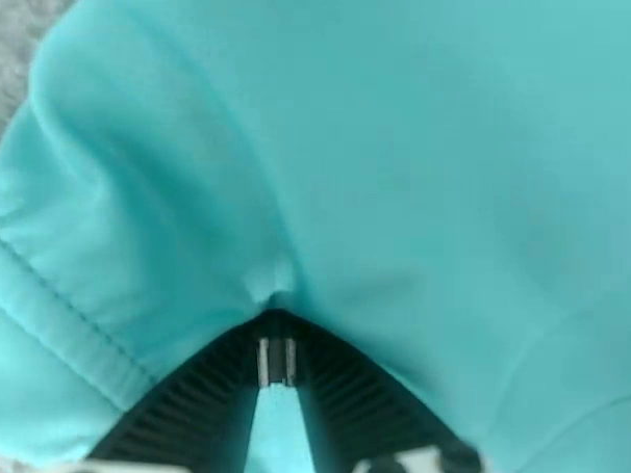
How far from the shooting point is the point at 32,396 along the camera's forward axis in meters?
0.12

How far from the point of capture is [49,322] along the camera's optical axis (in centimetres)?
11.0

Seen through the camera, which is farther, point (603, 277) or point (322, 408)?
point (603, 277)

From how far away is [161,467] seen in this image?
7.9cm

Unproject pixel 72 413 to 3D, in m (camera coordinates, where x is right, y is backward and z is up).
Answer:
(-0.061, -0.116, -0.044)

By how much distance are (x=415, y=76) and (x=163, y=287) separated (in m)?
0.08

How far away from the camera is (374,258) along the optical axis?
118 millimetres

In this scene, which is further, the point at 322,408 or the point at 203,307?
the point at 203,307

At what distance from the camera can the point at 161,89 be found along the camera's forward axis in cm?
10.2

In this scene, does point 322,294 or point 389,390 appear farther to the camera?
point 322,294

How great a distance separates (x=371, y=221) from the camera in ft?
0.38

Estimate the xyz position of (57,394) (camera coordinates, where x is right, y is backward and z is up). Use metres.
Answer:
(-0.064, -0.115, -0.039)

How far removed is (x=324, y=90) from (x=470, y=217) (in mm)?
48

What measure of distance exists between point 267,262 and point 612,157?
8.7 centimetres

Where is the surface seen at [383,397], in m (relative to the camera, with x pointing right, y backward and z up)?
(0.014, -0.094, -0.032)

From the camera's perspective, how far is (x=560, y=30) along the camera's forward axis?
10.5cm

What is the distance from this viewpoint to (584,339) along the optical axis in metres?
0.13

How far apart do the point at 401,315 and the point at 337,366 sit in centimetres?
2.8

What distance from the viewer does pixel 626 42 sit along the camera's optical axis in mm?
105

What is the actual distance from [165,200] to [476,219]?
7.7 centimetres

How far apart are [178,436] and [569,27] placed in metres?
0.12
